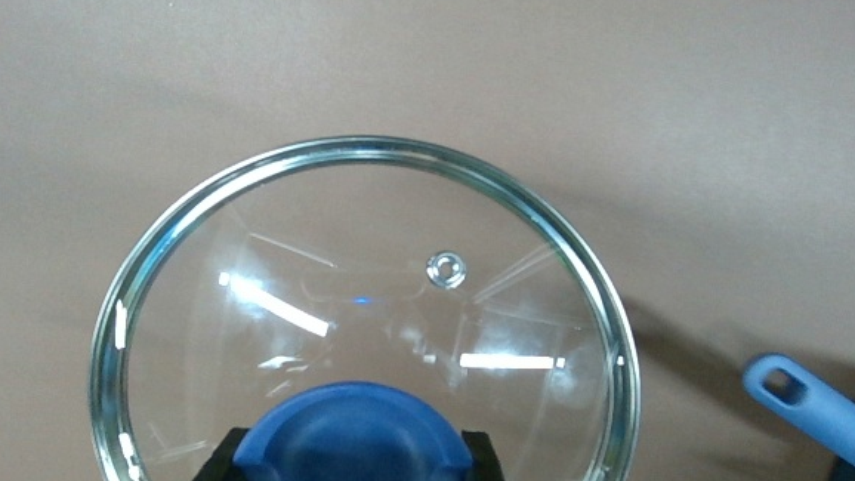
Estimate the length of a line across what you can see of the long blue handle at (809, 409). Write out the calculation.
True size: about 2.9 cm
Edge pixels: (798, 427), (826, 385)
Apparent size = sqrt((826 - 798)^2 + (427 - 385)^2) = 50 px
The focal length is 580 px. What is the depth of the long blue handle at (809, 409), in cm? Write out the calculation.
Depth = focal length * true size / apparent size = 580 * 2.9 / 50 = 33.6 cm
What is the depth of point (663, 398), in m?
0.430
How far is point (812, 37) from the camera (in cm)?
36.2
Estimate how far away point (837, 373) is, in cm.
42.1
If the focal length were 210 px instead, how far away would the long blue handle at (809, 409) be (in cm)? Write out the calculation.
Depth = focal length * true size / apparent size = 210 * 2.9 / 50 = 12.2 cm
